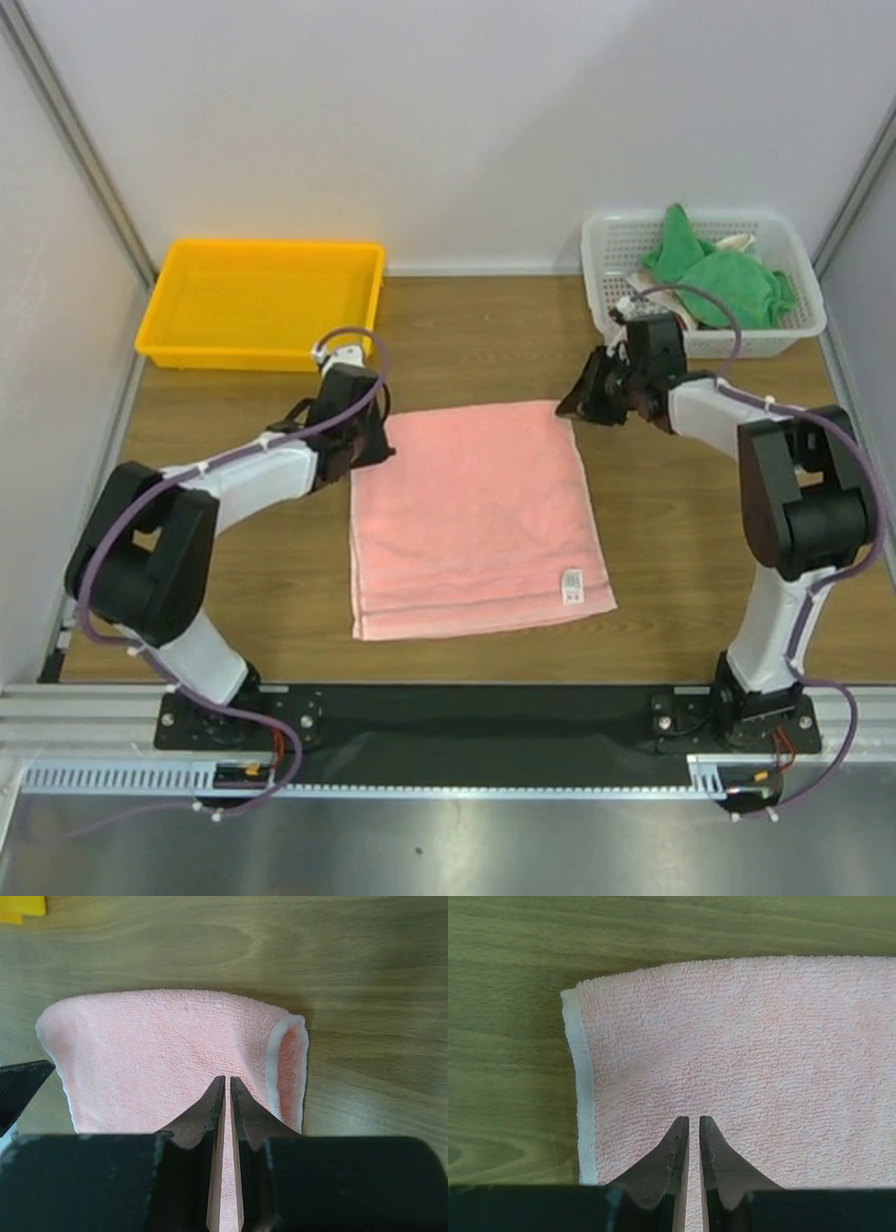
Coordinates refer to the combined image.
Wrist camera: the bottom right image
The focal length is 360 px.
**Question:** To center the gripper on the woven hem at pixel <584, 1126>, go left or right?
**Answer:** Left.

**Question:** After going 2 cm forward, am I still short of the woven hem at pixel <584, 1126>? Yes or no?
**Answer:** No.

